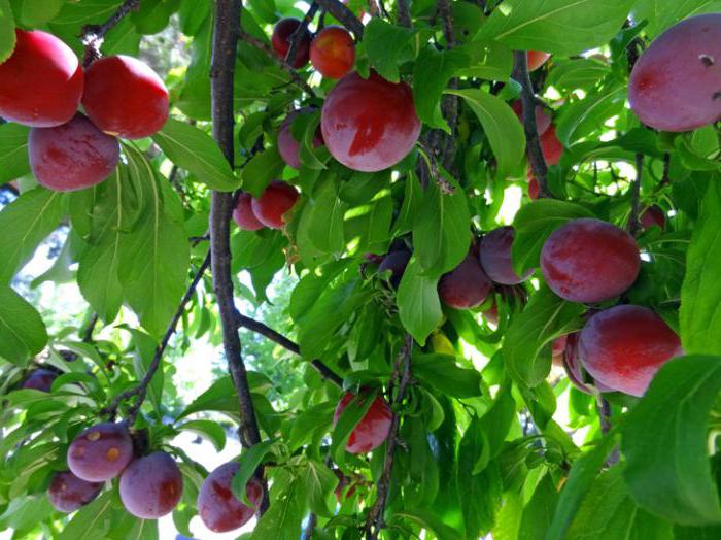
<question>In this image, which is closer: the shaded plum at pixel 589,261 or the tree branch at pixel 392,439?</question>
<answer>The shaded plum.</answer>
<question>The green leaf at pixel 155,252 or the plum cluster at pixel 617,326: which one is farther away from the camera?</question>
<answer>Probably the green leaf.</answer>
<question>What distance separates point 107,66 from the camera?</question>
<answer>It's about 428 mm away.</answer>
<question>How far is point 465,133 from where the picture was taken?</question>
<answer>Looks like 620 mm.</answer>
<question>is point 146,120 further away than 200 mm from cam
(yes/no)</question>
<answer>Yes.</answer>
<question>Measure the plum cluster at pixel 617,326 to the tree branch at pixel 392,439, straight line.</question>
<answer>Around 167 mm, point to point.</answer>
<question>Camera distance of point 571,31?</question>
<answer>445 mm.</answer>
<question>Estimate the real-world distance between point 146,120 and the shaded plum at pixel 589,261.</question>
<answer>About 193 mm apart.</answer>
